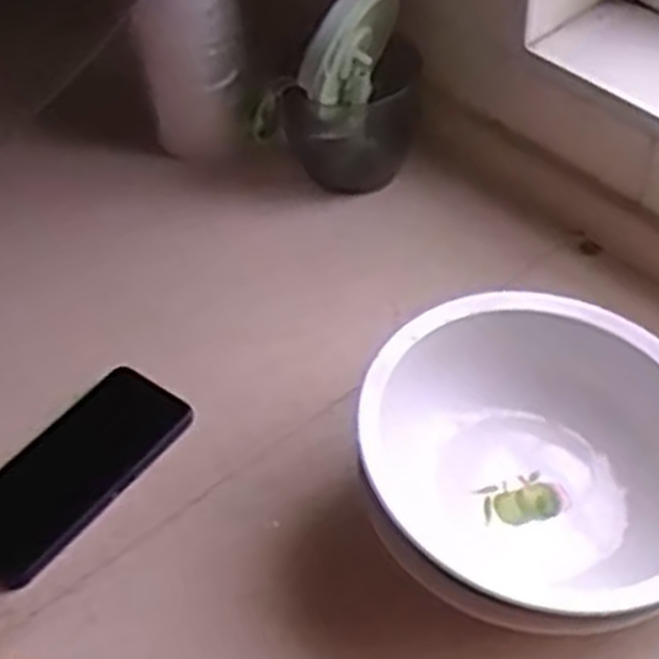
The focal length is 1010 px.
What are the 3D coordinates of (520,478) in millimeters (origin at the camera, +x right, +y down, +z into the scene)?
(123, 96, 649)

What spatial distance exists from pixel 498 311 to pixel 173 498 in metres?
0.256

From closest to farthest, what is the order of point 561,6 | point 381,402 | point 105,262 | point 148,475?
1. point 381,402
2. point 148,475
3. point 561,6
4. point 105,262

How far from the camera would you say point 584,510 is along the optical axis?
64.4 centimetres

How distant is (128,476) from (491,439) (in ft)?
0.826

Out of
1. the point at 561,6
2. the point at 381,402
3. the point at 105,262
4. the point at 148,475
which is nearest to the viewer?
the point at 381,402

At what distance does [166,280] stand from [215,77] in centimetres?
19.0

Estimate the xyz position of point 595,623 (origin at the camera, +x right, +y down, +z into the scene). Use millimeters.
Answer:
(140, 155, 532)

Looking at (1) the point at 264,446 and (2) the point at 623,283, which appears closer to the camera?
(1) the point at 264,446

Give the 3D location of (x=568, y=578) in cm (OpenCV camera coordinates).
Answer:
(14.3, 14.9, 60.2)

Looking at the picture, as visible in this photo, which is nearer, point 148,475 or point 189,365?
point 148,475

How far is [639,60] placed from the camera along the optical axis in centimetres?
79.2

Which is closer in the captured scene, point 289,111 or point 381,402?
point 381,402

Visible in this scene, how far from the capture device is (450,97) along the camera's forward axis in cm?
86.9

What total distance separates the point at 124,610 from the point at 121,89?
501mm

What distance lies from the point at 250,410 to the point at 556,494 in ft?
0.801

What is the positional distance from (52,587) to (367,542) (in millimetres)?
203

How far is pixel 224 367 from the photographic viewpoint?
826 mm

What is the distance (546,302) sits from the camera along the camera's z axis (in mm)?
678

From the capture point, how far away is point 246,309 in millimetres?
876

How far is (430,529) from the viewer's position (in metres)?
0.595

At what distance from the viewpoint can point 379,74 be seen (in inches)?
34.76

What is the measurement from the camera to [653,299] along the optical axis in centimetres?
82.1
